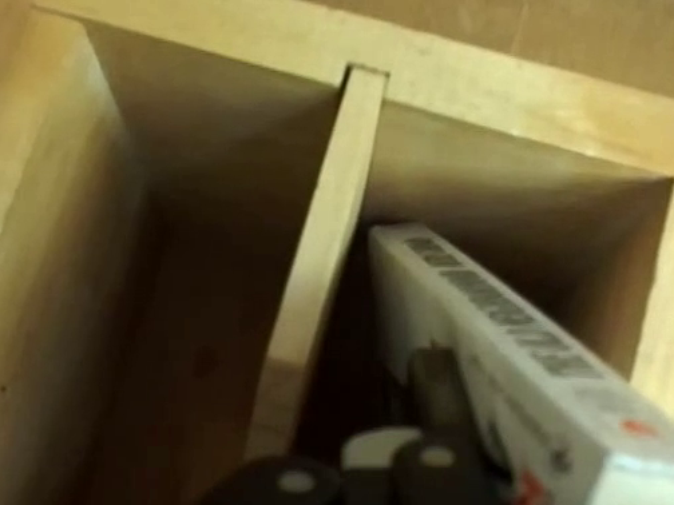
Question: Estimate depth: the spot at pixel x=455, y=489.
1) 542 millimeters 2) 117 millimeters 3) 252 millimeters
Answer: 2

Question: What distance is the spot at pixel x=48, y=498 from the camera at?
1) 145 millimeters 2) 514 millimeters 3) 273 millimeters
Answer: 3

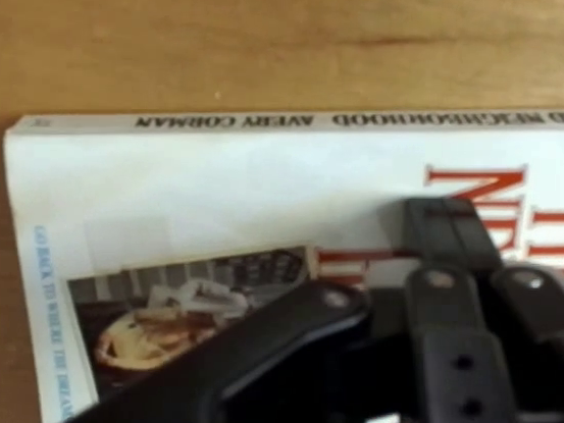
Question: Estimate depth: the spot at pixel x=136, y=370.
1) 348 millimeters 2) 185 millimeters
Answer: 2

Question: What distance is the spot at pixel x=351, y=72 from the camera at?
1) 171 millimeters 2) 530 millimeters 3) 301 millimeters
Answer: 1

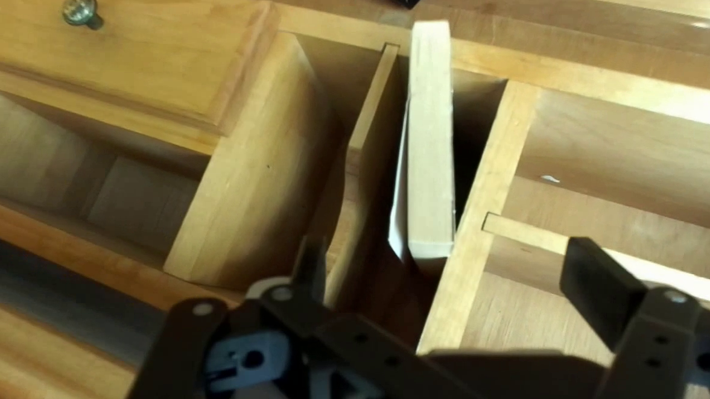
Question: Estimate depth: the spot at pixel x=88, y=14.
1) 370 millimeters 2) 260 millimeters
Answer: 2

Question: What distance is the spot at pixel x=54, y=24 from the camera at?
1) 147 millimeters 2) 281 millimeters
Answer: 2

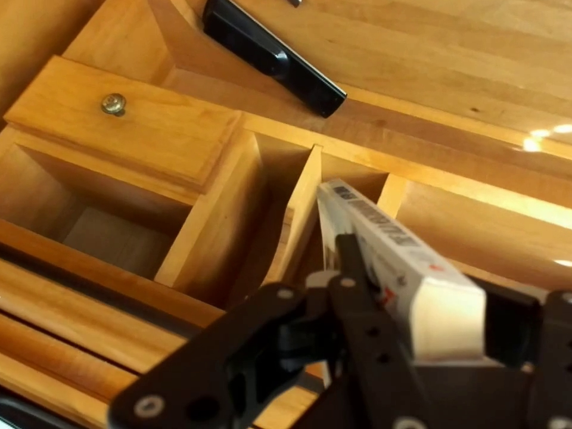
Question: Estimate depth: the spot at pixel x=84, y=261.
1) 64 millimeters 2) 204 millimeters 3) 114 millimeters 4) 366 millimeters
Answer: 4

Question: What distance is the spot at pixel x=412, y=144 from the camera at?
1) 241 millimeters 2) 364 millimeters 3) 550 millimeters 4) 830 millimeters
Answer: 3

